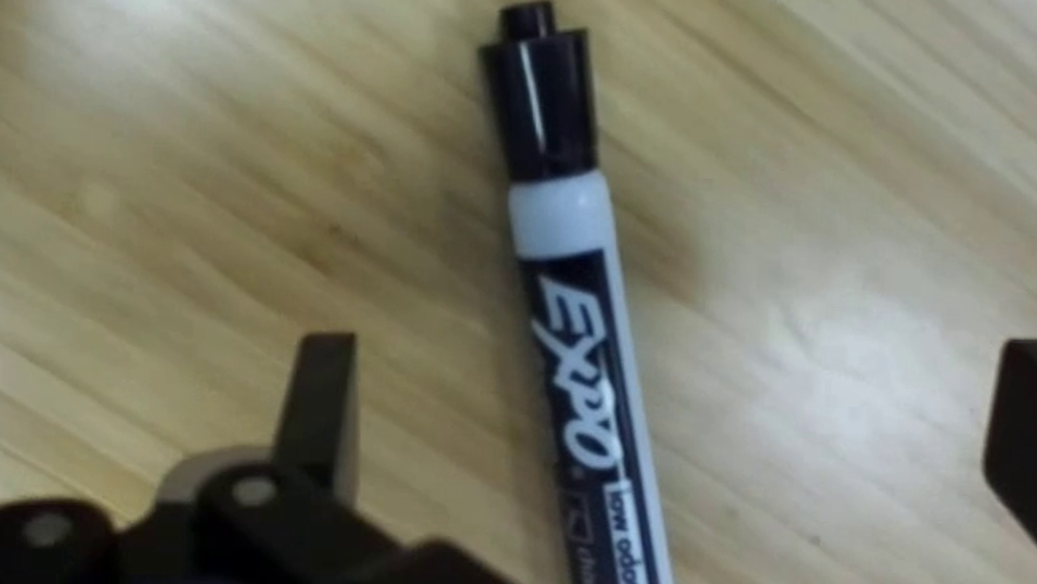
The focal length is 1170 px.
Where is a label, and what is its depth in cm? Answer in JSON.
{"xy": [608, 538], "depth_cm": 18.9}
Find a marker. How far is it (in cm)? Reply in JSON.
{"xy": [536, 59], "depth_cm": 17.9}
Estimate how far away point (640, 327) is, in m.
0.209
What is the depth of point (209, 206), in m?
0.195
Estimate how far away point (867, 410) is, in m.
0.217
